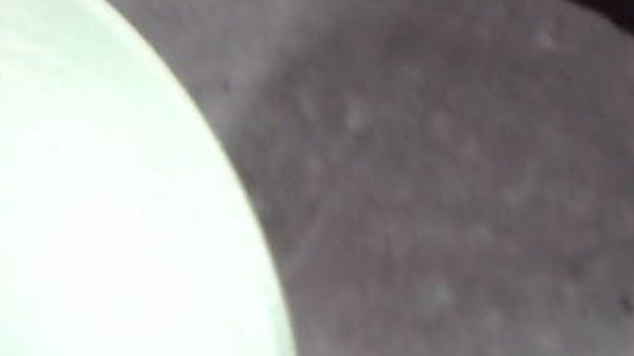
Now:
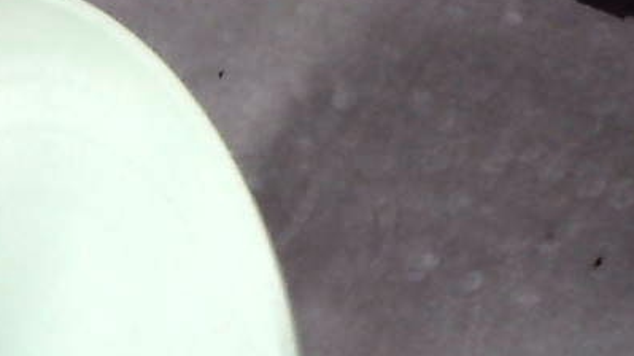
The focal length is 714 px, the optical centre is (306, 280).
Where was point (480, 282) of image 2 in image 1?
[498, 321]
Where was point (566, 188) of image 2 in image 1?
[595, 226]
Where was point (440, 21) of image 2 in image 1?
[465, 41]
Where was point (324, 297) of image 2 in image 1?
[332, 330]
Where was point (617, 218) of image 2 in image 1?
out of view
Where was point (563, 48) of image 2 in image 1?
[596, 76]
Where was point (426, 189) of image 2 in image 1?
[444, 220]
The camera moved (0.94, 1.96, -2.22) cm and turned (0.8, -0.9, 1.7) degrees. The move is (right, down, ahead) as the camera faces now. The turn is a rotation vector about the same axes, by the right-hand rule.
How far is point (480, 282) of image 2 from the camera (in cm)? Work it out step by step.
In image 1: (498, 321)
Lens distortion: small
Corrected for the turn = (498, 321) rotated by (-0.8, 0.9, -1.7) degrees = (512, 325)
Disparity in y = 325 − 282 = 43 px
Pixels from centre = 325 − 280 = 45 px
Depth = (focal length × move down − pixels from centre × move ahead) ÷ disparity = (714 × 1.96 − 45 × (-2.22)) ÷ 43 = (1399.44 − (-99.9)) ÷ 43 = 1499.34 ÷ 43 = 34.9 cm
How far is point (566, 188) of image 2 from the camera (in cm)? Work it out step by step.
In image 1: (595, 226)
Lens distortion: small
Corrected for the turn = (595, 226) rotated by (-0.8, 0.9, -1.7) degrees = (606, 227)
Disparity in x = 606 − 566 = 40 px
Pixels from centre = 606 − 306 = 300 px
Depth = (focal length × move right − pixels from centre × move ahead) ÷ disparity = (714 × 0.94 − 300 × (-2.22)) ÷ 40 = (671.16 − (-666)) ÷ 40 = 1337.16 ÷ 40 = 33.4 cm
